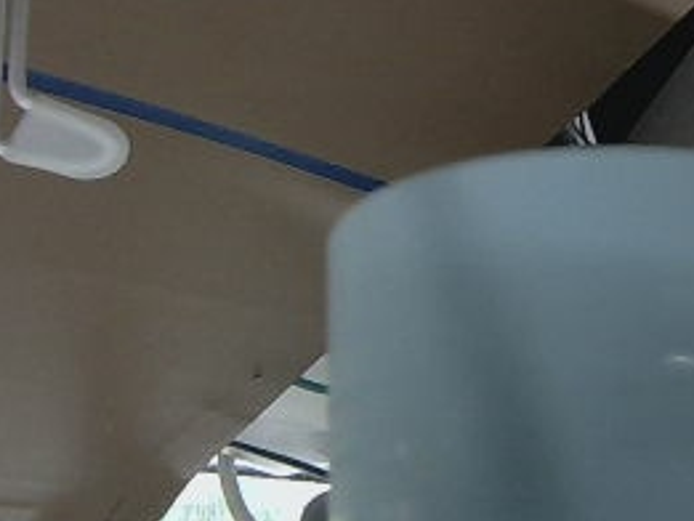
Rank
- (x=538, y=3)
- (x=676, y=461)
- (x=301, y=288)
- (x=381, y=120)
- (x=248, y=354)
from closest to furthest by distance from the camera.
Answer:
(x=676, y=461) < (x=538, y=3) < (x=381, y=120) < (x=301, y=288) < (x=248, y=354)

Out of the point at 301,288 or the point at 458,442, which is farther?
the point at 301,288

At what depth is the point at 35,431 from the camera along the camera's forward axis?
72.9 cm

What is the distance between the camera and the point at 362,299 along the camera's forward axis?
0.470ft

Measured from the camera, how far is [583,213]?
12.6 cm

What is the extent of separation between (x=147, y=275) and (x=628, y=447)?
0.51 meters

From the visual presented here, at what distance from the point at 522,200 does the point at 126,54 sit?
38.1 cm

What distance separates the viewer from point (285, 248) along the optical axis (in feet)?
2.01

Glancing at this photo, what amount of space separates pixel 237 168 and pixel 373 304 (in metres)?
0.42

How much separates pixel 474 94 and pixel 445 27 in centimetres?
4.6

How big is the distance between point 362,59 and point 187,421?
1.027ft

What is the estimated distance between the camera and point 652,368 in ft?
0.40

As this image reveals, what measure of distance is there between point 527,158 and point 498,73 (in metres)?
0.40

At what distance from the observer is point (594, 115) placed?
0.65 m

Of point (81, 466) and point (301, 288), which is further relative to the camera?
point (81, 466)

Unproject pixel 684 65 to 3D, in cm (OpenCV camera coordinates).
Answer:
(16.7, -9.6, 59.0)

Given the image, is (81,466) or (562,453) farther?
(81,466)

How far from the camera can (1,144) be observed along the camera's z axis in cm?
28.7

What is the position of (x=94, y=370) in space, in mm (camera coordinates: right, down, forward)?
(-132, 57, 683)

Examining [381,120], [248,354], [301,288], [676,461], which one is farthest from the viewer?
[248,354]

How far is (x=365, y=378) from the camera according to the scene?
141mm

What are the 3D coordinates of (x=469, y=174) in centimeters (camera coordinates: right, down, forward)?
(1.3, -0.9, 13.3)

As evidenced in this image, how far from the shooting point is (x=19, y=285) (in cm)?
60.8
